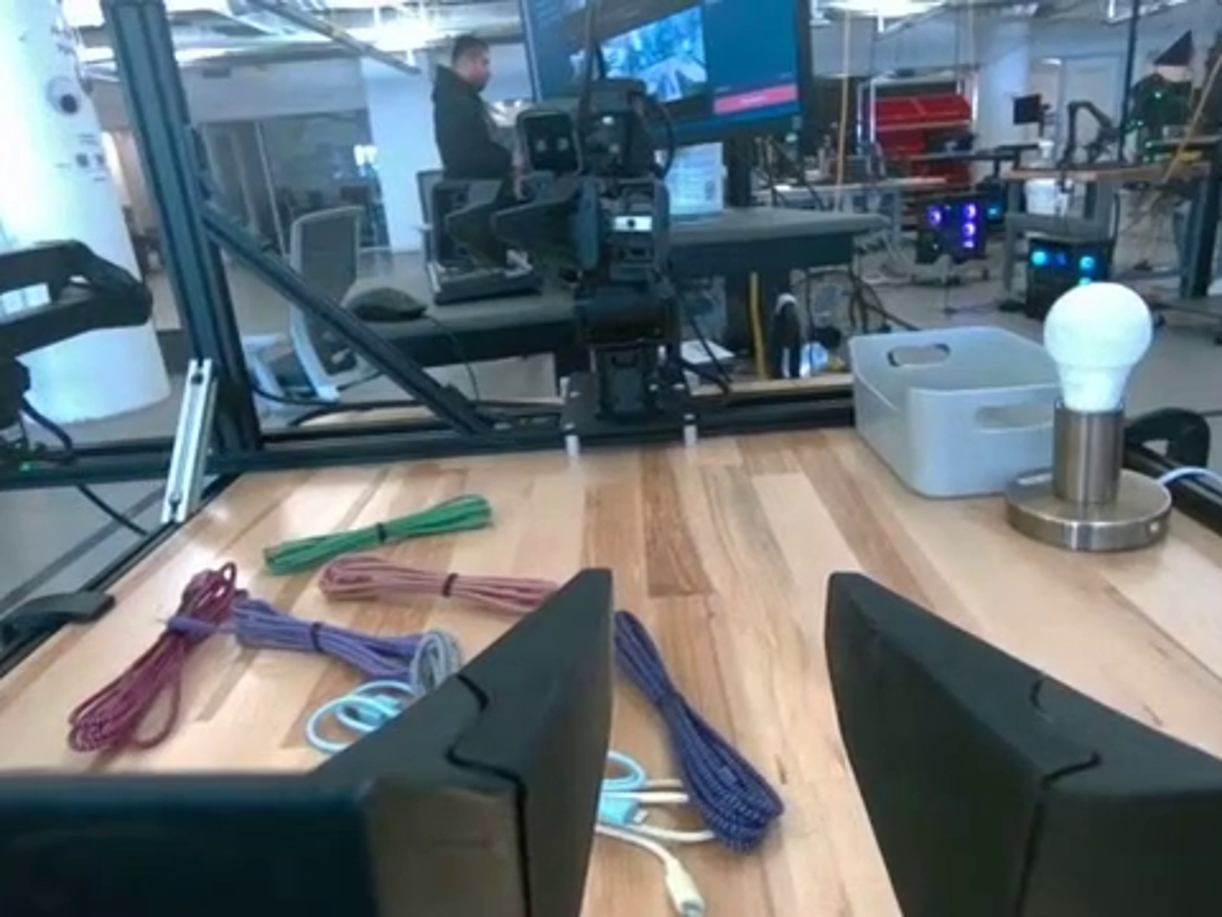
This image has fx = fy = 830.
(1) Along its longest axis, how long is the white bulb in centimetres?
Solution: Around 7.7 centimetres, longest side.
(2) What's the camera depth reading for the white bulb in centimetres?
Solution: It's about 49.2 centimetres away.
